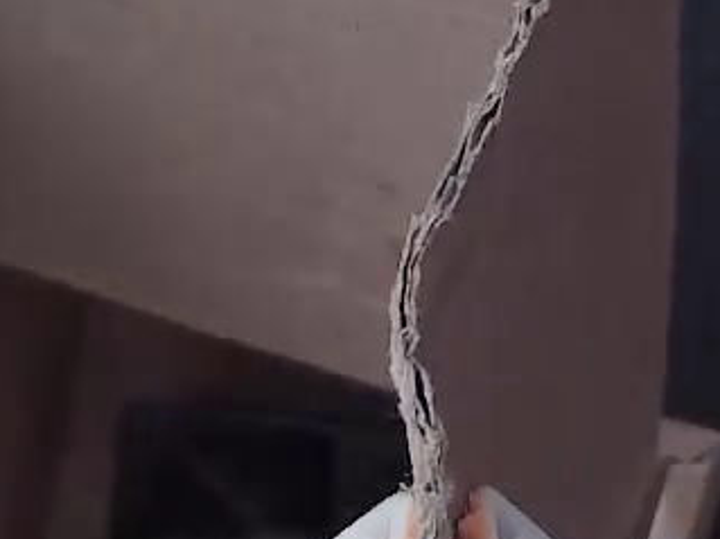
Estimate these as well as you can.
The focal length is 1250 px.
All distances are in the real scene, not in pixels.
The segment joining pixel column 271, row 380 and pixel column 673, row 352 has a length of 9.8 centimeters.
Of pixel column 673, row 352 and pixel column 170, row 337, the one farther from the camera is pixel column 170, row 337.
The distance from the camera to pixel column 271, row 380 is 30.4 centimeters.
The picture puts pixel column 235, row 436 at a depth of 29.3 centimeters.
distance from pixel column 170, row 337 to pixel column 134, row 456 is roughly 3.4 centimeters
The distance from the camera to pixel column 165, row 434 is 29.9 centimeters.
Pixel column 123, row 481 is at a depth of 30.3 centimeters.
